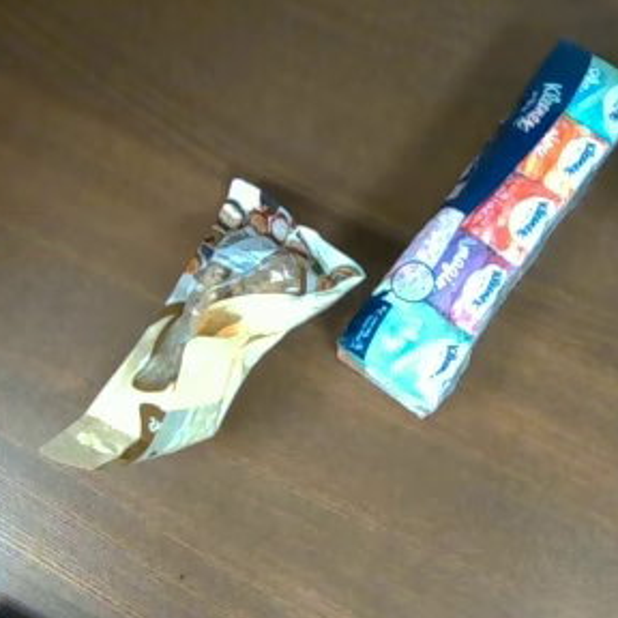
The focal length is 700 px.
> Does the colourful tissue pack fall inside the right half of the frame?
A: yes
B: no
A: yes
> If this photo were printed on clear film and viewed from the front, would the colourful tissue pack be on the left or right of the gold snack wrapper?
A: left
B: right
B: right
